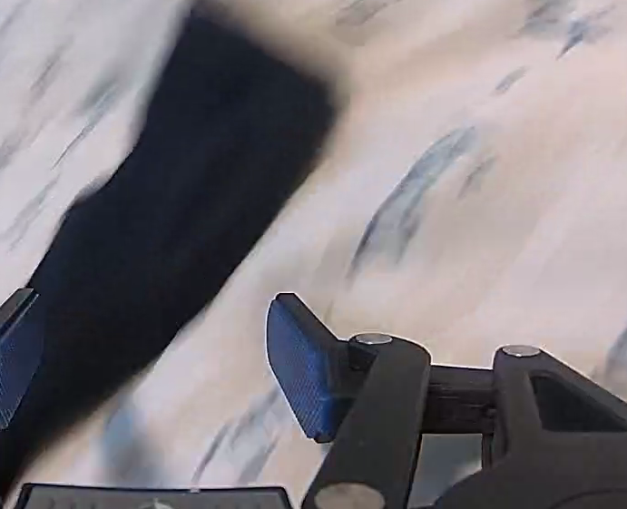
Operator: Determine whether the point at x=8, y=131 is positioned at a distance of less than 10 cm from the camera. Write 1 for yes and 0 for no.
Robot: 0
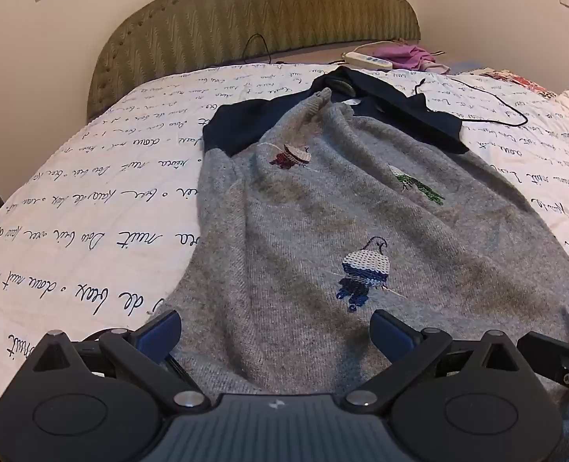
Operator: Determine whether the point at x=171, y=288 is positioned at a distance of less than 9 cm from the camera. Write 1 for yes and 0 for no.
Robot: 0
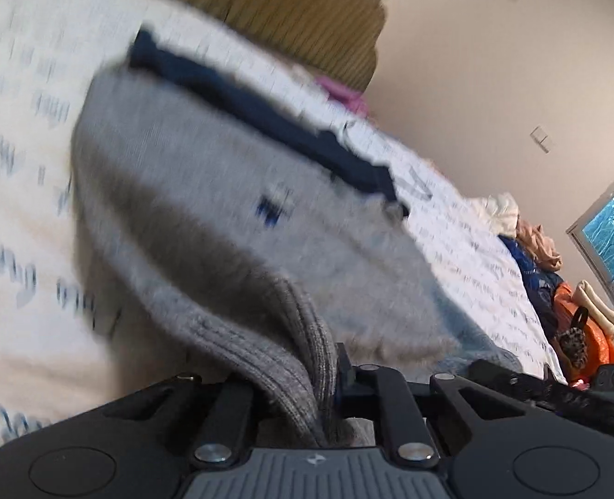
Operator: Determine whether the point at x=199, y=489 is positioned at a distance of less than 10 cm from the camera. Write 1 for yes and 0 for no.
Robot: 1
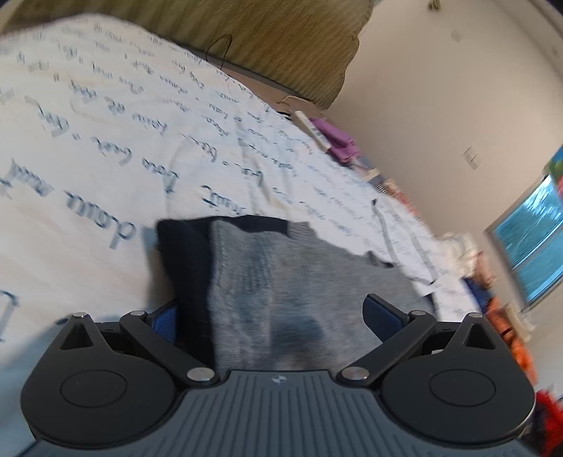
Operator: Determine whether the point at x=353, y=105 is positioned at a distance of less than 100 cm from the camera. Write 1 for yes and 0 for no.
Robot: 0
